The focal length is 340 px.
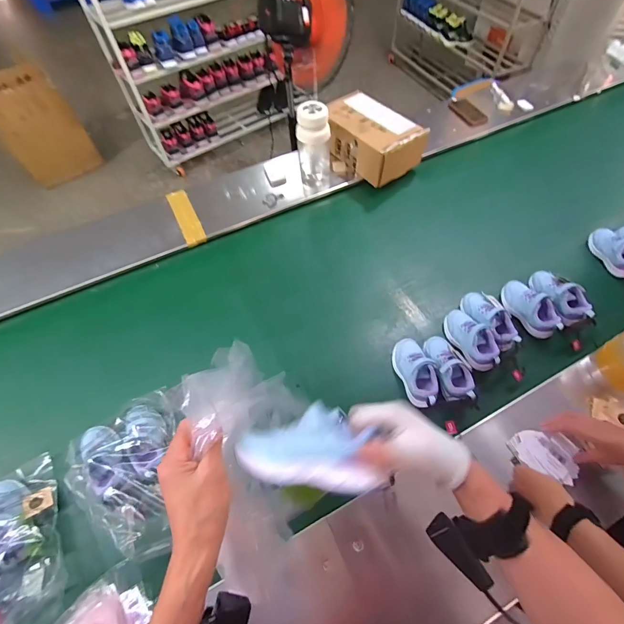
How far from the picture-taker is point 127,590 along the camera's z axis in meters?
0.431

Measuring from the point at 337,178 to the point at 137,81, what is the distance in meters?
1.303

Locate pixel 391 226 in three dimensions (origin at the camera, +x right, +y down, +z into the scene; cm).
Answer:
(23.8, -25.7, 102.0)

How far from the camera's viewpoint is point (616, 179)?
40.12 inches

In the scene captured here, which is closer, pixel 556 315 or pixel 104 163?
pixel 556 315

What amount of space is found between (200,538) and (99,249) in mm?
881

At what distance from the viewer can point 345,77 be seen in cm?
233.6

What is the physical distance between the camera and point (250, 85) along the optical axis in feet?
6.570

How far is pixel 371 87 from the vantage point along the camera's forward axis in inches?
92.96

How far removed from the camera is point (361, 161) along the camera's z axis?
106.3 cm

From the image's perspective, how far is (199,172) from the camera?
7.388ft

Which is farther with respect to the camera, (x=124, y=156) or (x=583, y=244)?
(x=124, y=156)

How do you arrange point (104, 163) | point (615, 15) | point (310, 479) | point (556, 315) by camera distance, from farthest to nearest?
point (104, 163)
point (615, 15)
point (556, 315)
point (310, 479)

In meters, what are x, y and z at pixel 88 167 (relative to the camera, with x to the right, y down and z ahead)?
(-1.328, -0.862, 2.057)

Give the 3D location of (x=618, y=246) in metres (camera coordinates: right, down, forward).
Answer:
(0.798, -0.170, 0.881)

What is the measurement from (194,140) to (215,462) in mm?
2164

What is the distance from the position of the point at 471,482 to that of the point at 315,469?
0.166 m

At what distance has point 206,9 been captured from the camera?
1648mm

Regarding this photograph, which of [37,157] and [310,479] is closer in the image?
[310,479]

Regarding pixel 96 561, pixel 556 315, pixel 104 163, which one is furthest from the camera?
pixel 104 163

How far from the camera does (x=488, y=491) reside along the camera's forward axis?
0.349 m

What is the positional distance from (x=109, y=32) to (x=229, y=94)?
24.80 inches

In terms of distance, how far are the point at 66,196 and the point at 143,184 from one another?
1.411 ft
